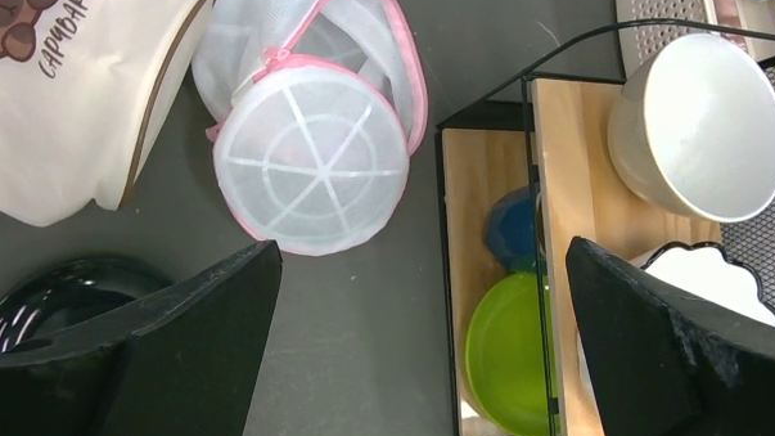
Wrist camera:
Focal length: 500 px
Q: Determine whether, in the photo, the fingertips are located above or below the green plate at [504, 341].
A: above
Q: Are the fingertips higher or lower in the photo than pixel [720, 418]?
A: higher
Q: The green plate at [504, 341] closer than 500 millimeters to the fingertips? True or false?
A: true
